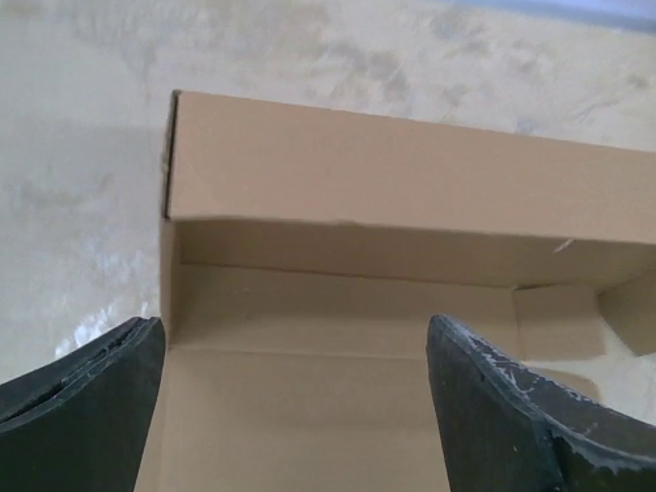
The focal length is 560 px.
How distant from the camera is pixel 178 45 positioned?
45.8 cm

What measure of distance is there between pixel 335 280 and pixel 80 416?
0.304 meters

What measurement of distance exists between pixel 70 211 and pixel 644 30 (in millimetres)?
610

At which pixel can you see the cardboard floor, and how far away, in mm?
[296, 437], 355 mm

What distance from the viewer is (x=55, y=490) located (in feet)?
0.288

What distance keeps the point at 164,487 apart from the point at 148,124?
25.5cm

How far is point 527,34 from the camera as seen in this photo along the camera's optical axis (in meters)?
0.559

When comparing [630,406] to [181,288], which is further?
[630,406]

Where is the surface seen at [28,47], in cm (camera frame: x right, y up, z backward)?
(-23.2, 15.3, -42.5)

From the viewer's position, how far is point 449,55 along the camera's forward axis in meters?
0.524

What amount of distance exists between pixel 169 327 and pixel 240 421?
0.073 m

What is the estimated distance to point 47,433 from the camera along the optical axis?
0.085m

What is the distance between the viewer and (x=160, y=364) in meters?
0.145

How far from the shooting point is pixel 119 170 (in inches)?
15.92

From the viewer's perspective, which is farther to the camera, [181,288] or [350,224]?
[181,288]

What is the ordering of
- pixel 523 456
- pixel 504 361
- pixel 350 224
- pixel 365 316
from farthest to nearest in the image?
pixel 365 316 → pixel 350 224 → pixel 504 361 → pixel 523 456

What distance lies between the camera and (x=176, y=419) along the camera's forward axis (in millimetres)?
344

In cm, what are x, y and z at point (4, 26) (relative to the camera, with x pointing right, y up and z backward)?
(-25.2, 17.1, -42.8)
